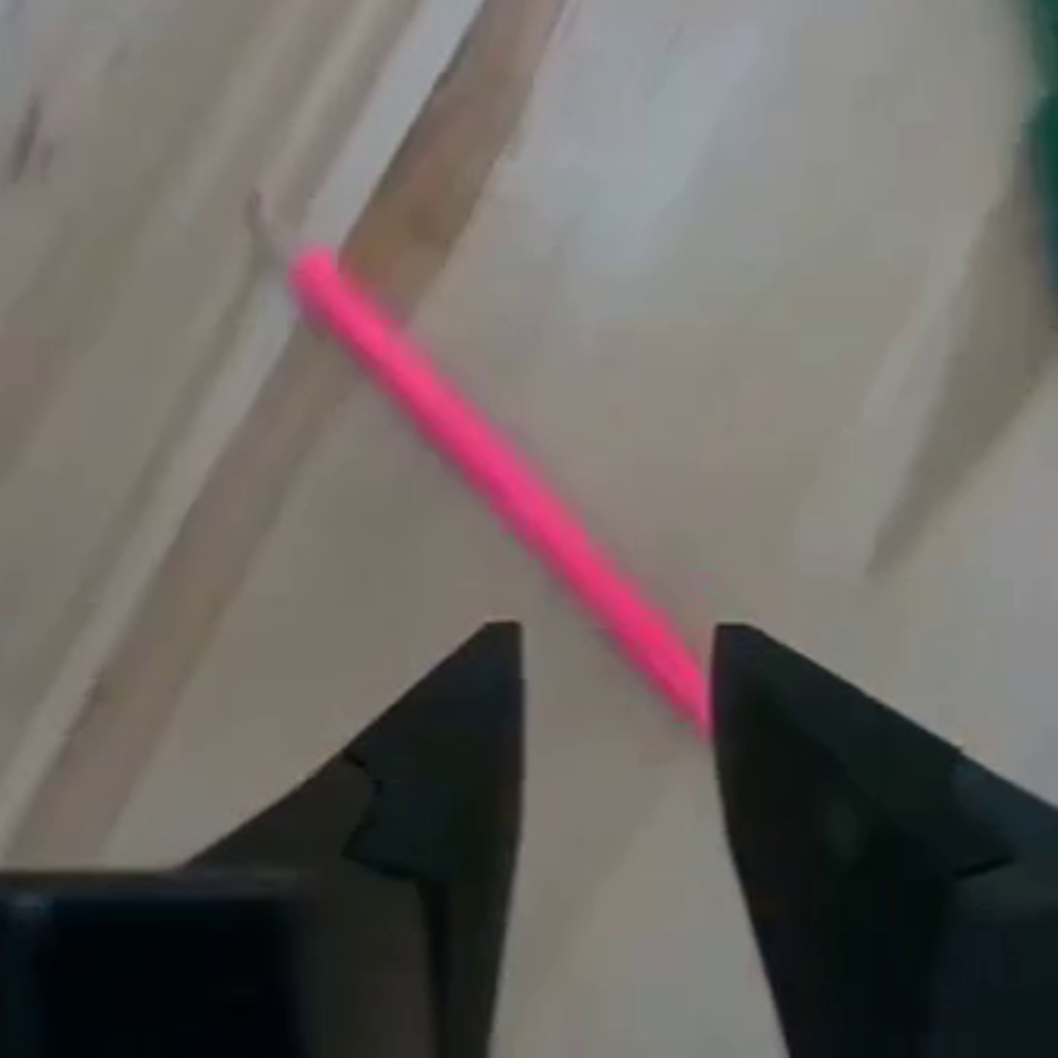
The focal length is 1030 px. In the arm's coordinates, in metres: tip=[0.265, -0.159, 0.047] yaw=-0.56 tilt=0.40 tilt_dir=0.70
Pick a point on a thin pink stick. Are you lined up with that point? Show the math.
Thin pink stick: at (484, 475)
Where the gripper would land: (559, 627)
Offset right in the image ~ -0.013 m
Offset up in the image ~ 0.024 m
Image right, in the arm's axes = (cos(yaw), sin(yaw)) = (cos(-0.56), sin(-0.56)) = (0.847, -0.531)
Image up, in the arm's axes = (-sin(yaw), cos(yaw)) = (0.531, 0.847)
Move = offset right * image right + offset up * image up = -0.013 * (0.847, -0.531) + 0.024 * (0.531, 0.847) = (0.002, 0.027) m
Target = tip + move = (0.265, -0.159) + (0.002, 0.027) = (0.267, -0.132) m
Distance to move = sqrt(0.002**2 + 0.027**2) = 0.027 m
Lined up (within 0.02 m)? 0.027 >= 0.02, so no
